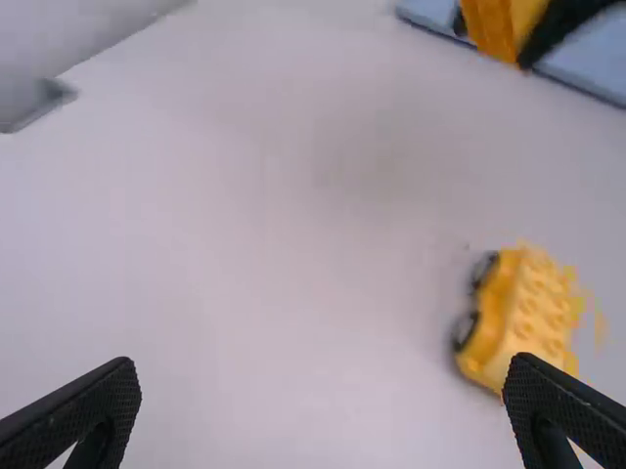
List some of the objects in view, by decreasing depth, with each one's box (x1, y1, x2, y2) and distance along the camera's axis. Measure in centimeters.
- gray metal object: [0, 0, 188, 133], 31.1 cm
- yellow toy block: [453, 247, 581, 395], 20.6 cm
- yellow and black object: [453, 0, 626, 69], 15.4 cm

